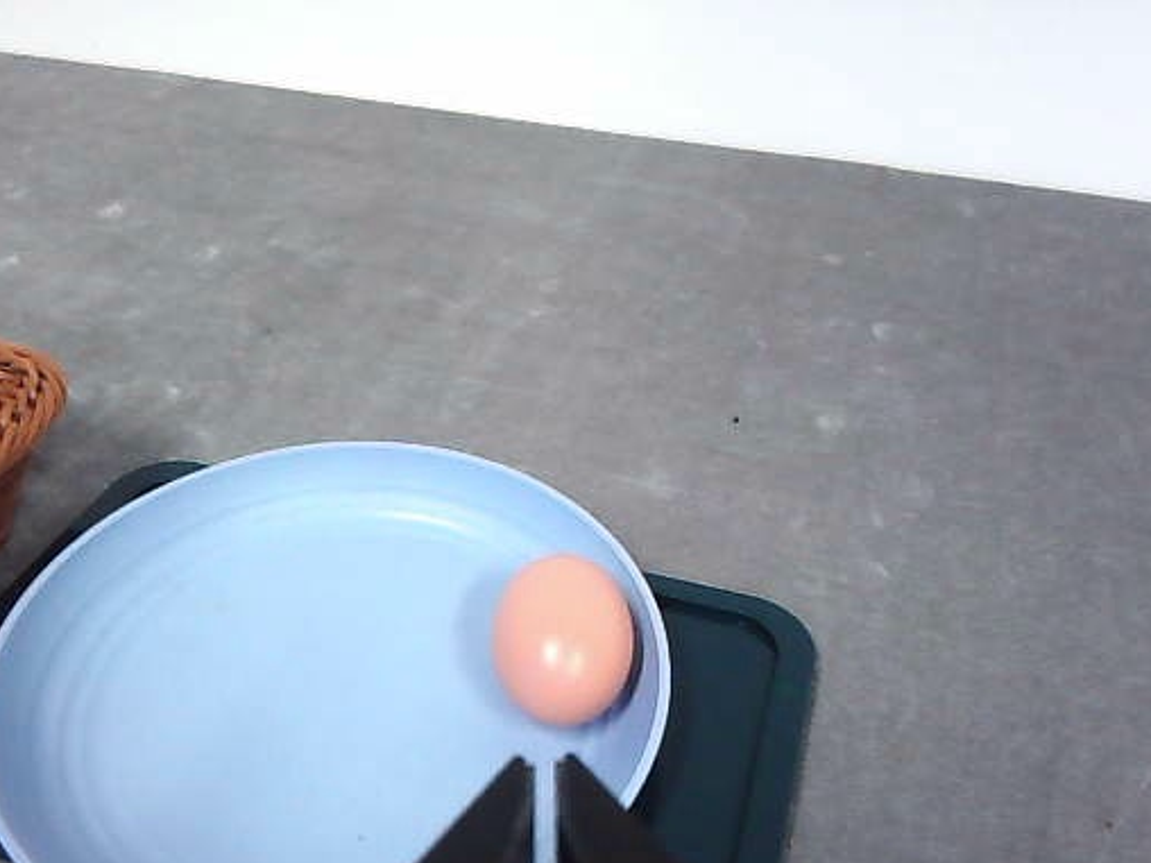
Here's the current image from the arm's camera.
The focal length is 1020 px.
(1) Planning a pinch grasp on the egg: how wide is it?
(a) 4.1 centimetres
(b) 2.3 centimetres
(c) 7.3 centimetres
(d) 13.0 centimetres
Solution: a
